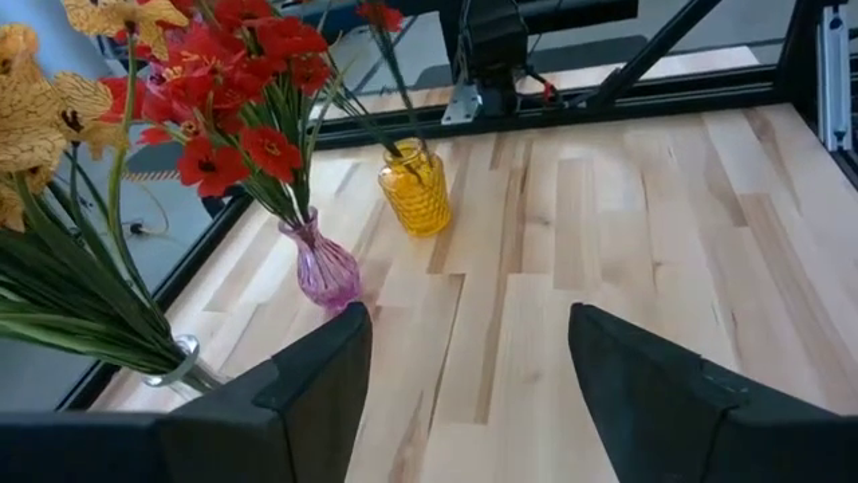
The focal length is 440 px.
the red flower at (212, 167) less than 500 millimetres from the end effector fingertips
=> yes
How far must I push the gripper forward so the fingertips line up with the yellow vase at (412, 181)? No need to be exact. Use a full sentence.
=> The fingertips would draw level with the yellow vase at (412, 181) after a forward move of 364 millimetres.
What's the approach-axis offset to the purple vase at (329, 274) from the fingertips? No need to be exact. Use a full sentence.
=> Only counting the approach direction, the purple vase at (329, 274) is forward of the fingertip plane by 285 millimetres.
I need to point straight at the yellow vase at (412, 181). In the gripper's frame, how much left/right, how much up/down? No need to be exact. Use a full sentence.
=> In the gripper's frame, pointing the fingers straight at the yellow vase at (412, 181) calls for a shift of 33 millimetres left and 39 millimetres down.
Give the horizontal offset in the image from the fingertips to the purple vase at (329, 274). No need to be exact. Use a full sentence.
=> The lateral move that lines the hand up with the purple vase at (329, 274) is 110 millimetres left.
